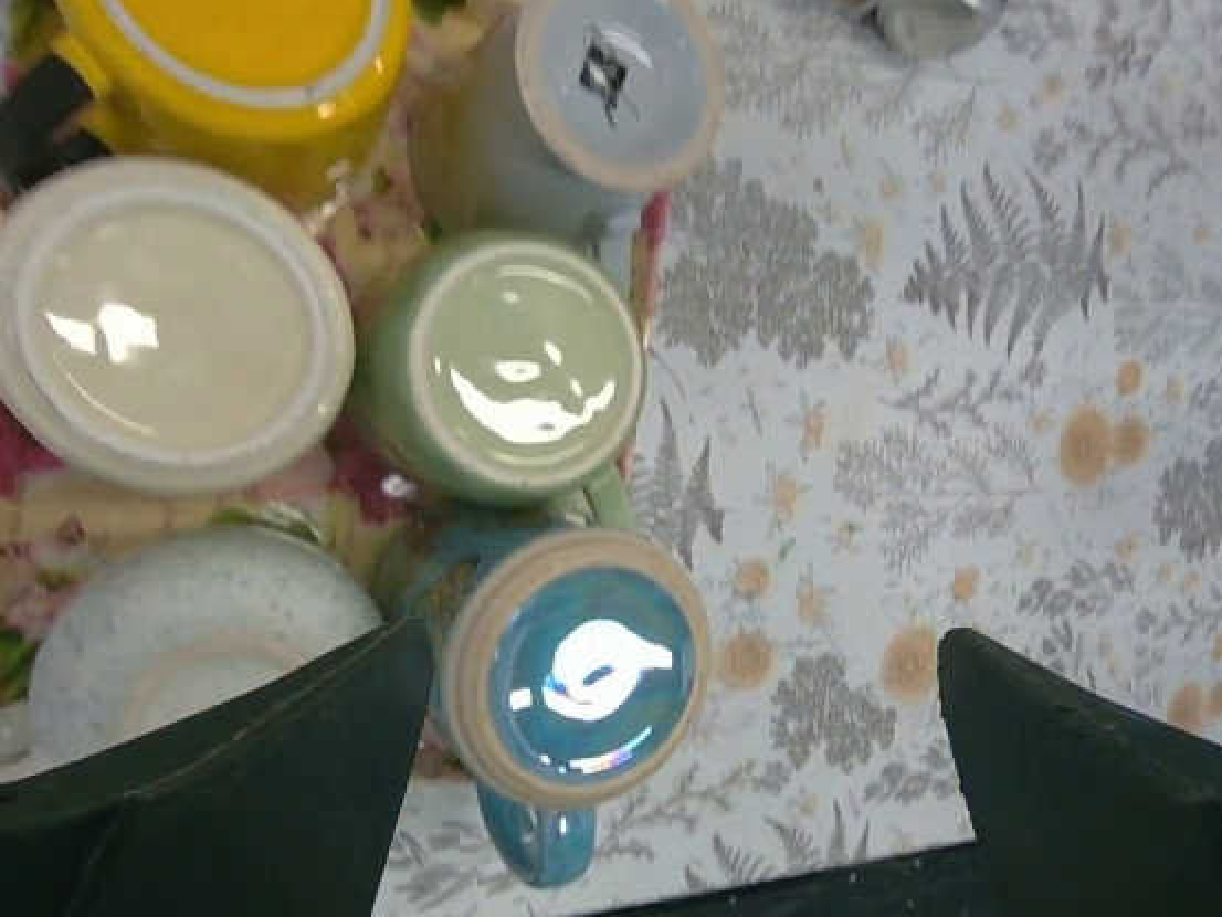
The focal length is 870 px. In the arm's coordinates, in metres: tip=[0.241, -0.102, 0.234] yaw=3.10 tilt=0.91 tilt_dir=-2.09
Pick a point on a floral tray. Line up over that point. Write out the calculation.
Floral tray: at (67, 522)
Where the gripper would land: (498, 571)
Offset right in the picture ≈ -0.107 m
Offset up in the picture ≈ 0.010 m
Picture right, in the arm's axes = (cos(yaw), sin(yaw)) = (cos(3.10), sin(3.10)) = (-0.999, 0.042)
Picture up, in the arm's axes = (-sin(yaw), cos(yaw)) = (-0.042, -0.999)
Move = offset right × picture right + offset up × picture up = -0.107 × (-0.999, 0.042) + 0.010 × (-0.042, -0.999) = (0.106, -0.014) m
Target = tip + move = (0.241, -0.102) + (0.106, -0.014) = (0.347, -0.116) m
Length of the move = √(0.106² + (-0.014)²) = 0.107 m
Lined up to begin with (within 0.02 m)? 0.107 ≥ 0.02, so no
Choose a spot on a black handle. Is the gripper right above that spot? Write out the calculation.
Black handle: at (51, 96)
Where the gripper would land: (498, 571)
Offset right in the picture ≈ -0.097 m
Offset up in the picture ≈ 0.119 m
Picture right, in the arm's axes = (cos(yaw), sin(yaw)) = (cos(3.10), sin(3.10)) = (-0.999, 0.042)
Picture up, in the arm's axes = (-sin(yaw), cos(yaw)) = (-0.042, -0.999)
Move = offset right × picture right + offset up × picture up = -0.097 × (-0.999, 0.042) + 0.119 × (-0.042, -0.999) = (0.092, -0.123) m
Target = tip + move = (0.241, -0.102) + (0.092, -0.123) = (0.333, -0.225) m
Length of the move = √(0.092² + (-0.123)²) = 0.154 m
Lined up (within 0.02 m)? 0.154 ≥ 0.02, so no
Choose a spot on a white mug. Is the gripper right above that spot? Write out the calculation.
White mug: at (582, 109)
Where the gripper would land: (498, 571)
Offset right in the picture ≈ 0.031 m
Offset up in the picture ≈ 0.130 m
Picture right, in the arm's axes = (cos(yaw), sin(yaw)) = (cos(3.10), sin(3.10)) = (-0.999, 0.042)
Picture up, in the arm's axes = (-sin(yaw), cos(yaw)) = (-0.042, -0.999)
Move = offset right × picture right + offset up × picture up = 0.031 × (-0.999, 0.042) + 0.130 × (-0.042, -0.999) = (-0.036, -0.129) m
Target = tip + move = (0.241, -0.102) + (-0.036, -0.129) = (0.205, -0.231) m
Length of the move = √((-0.036)² + (-0.129)²) = 0.134 m
Lined up (within 0.02 m)? 0.134 ≥ 0.02, so no
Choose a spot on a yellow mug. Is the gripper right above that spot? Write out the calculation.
Yellow mug: at (268, 91)
Where the gripper would land: (498, 571)
Offset right in the picture ≈ -0.051 m
Offset up in the picture ≈ 0.123 m
Picture right, in the arm's axes = (cos(yaw), sin(yaw)) = (cos(3.10), sin(3.10)) = (-0.999, 0.042)
Picture up, in the arm's axes = (-sin(yaw), cos(yaw)) = (-0.042, -0.999)
Move = offset right × picture right + offset up × picture up = -0.051 × (-0.999, 0.042) + 0.123 × (-0.042, -0.999) = (0.046, -0.125) m
Target = tip + move = (0.241, -0.102) + (0.046, -0.125) = (0.287, -0.227) m
Length of the move = √(0.046² + (-0.125)²) = 0.133 m
Lined up (within 0.02 m)? 0.133 ≥ 0.02, so no
